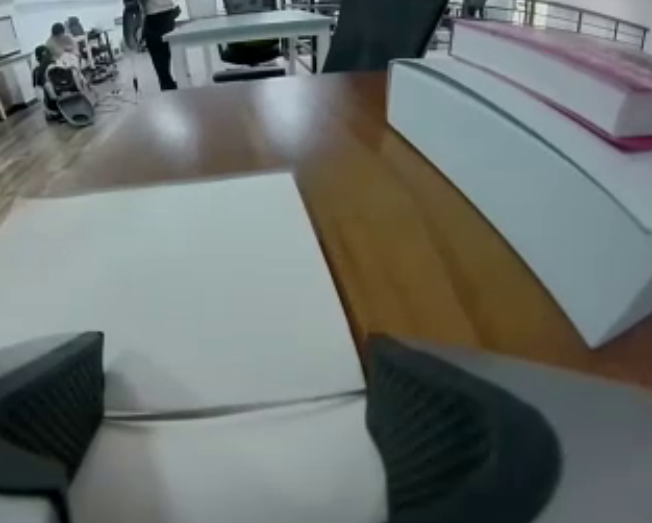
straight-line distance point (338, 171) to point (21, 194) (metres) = 2.13
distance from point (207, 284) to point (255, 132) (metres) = 0.19
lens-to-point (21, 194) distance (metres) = 1.30
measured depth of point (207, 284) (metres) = 0.14
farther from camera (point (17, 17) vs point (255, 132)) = point (17, 17)
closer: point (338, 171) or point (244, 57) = point (338, 171)
